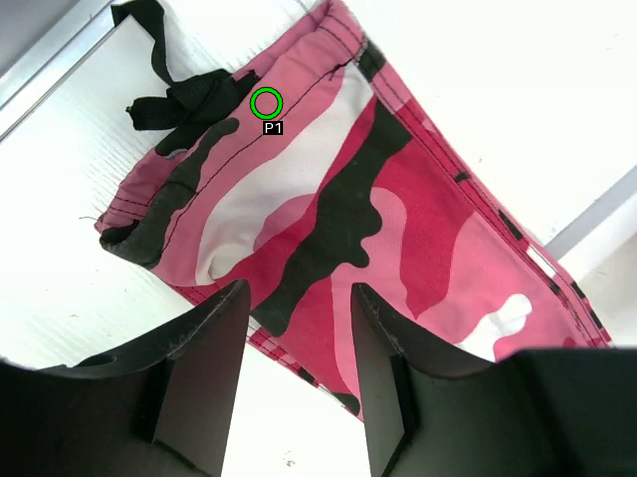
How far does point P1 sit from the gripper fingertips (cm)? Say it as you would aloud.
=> Eleven centimetres.
